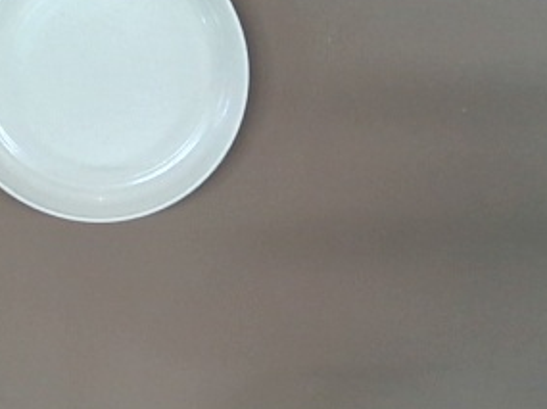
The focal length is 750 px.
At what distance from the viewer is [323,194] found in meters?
0.545

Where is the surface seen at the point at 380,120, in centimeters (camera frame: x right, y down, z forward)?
(7.3, -5.8, 53.1)

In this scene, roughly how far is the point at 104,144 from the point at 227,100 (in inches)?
3.58

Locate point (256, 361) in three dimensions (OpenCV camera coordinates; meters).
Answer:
(-0.015, 0.124, 0.588)

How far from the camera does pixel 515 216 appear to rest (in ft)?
1.873

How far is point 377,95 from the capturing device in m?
0.524

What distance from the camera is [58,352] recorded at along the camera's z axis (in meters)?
0.564

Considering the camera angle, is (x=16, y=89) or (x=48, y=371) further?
(x=48, y=371)

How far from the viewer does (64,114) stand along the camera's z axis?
1.626ft

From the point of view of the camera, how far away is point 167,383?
1.923 ft

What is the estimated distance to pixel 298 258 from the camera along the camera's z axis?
561mm

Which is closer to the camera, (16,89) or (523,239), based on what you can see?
(16,89)

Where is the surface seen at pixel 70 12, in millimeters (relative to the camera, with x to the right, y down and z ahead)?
(-133, -125, 473)

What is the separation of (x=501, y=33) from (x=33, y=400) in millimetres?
441

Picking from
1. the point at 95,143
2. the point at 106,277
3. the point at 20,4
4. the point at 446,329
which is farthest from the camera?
the point at 446,329

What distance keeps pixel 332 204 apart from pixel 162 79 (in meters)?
0.153

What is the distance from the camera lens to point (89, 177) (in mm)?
512

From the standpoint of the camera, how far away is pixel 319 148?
533mm

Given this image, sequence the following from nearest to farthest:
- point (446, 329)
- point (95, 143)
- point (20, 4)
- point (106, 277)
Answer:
point (20, 4) → point (95, 143) → point (106, 277) → point (446, 329)

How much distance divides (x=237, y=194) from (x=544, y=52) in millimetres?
229

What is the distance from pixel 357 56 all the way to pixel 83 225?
0.226 meters

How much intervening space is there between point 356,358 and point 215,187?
183mm

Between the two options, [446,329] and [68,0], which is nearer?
[68,0]
